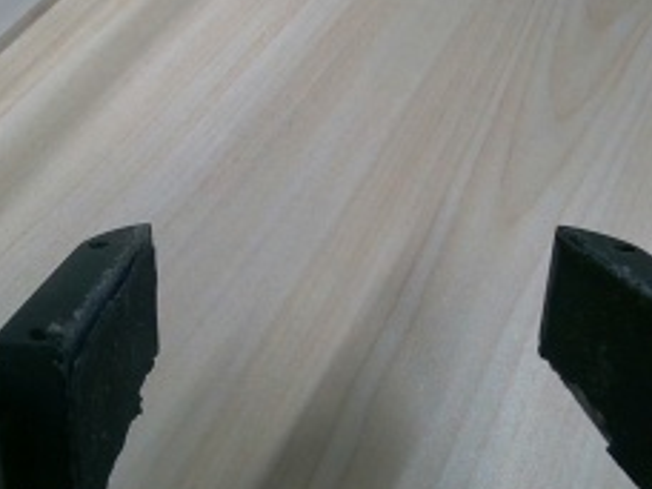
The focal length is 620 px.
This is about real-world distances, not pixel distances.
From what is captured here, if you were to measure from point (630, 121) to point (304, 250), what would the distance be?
4.16 inches

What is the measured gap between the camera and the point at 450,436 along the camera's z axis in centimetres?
13.6

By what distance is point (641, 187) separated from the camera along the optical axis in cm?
17.3

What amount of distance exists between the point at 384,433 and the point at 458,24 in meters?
0.122

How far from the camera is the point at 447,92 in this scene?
174mm

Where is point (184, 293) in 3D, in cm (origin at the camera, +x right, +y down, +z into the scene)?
(-3.2, 1.1, 13.8)

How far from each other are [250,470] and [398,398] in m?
0.035

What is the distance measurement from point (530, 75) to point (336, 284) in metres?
0.090

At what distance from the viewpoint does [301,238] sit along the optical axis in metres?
0.148

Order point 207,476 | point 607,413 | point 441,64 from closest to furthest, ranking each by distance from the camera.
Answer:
point 607,413 → point 207,476 → point 441,64

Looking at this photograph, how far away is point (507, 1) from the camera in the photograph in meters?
0.194

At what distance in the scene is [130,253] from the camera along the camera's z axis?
0.083m

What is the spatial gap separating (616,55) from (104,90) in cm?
15.1

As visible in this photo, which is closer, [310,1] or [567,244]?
[567,244]

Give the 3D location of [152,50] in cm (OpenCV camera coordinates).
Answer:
(-4.7, -5.2, 16.4)

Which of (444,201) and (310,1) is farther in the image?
(310,1)

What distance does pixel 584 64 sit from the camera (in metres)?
0.188

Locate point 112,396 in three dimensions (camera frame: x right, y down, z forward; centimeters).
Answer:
(-2.6, 1.9, 7.6)

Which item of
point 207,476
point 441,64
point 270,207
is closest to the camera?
point 207,476

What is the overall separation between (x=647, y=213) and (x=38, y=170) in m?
0.157

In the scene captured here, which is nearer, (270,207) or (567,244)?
(567,244)

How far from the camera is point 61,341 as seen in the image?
64mm

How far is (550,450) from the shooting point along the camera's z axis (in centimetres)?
13.8
